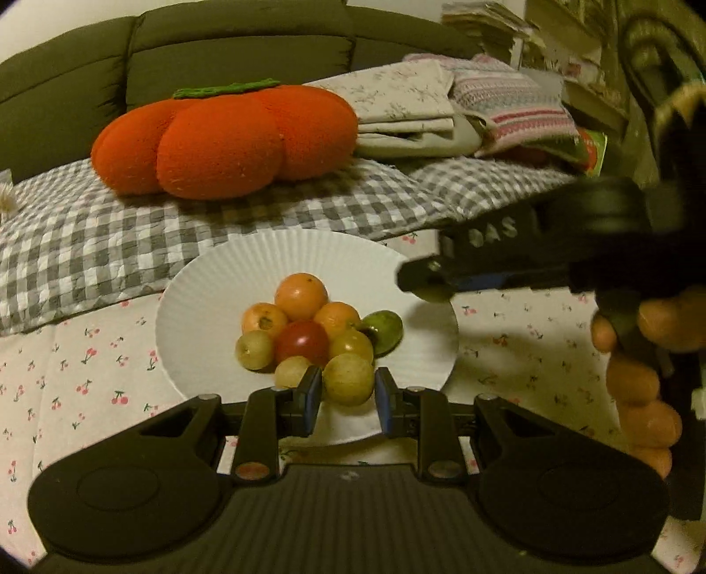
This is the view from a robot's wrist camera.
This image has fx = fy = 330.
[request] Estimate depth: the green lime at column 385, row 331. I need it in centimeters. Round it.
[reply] 21cm
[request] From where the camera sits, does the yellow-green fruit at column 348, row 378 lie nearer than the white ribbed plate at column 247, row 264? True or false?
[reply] true
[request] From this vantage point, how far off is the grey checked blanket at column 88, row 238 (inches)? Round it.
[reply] 10in
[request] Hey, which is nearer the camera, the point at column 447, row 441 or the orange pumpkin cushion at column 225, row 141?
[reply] the point at column 447, row 441
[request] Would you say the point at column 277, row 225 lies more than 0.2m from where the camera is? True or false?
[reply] true
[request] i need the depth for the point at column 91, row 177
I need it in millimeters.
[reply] 401mm
